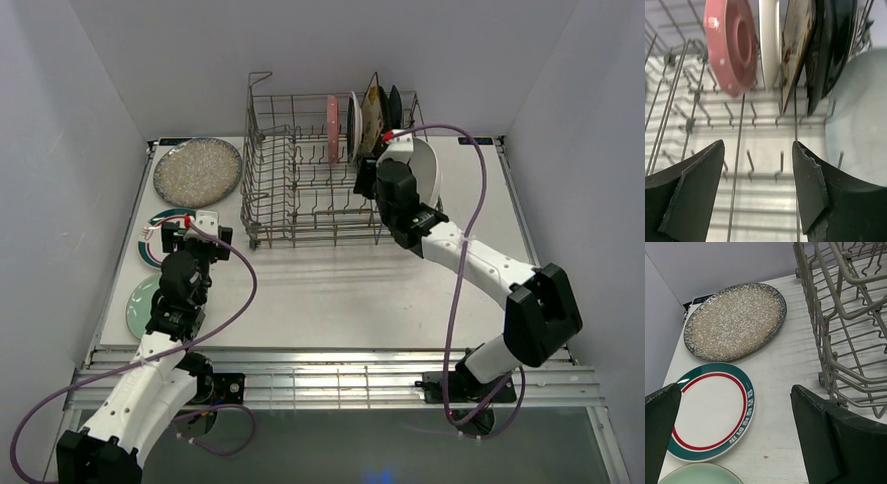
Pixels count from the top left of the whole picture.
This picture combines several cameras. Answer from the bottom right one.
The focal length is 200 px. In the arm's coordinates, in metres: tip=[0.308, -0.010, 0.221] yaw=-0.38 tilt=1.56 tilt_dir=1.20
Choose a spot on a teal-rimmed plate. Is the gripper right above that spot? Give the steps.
Teal-rimmed plate: at (712, 410)
Going straight down, the gripper lands at: (777, 460)
Gap right in the image ~ -0.114 m
Gap up in the image ~ 0.094 m
Image right, in the arm's axes = (cos(yaw), sin(yaw)) = (cos(-0.38), sin(-0.38)) = (0.929, -0.371)
Image up, in the arm's axes = (-sin(yaw), cos(yaw)) = (0.371, 0.929)
Move = gap right * image right + gap up * image up = -0.114 * (0.929, -0.371) + 0.094 * (0.371, 0.929) = (-0.071, 0.130) m
New position = tip + move = (0.308, -0.010) + (-0.071, 0.130) = (0.237, 0.120) m
Length of the move = sqrt((-0.071)**2 + 0.130**2) = 0.148 m
Lined up (within 0.02 m)? 0.148 >= 0.02, so no
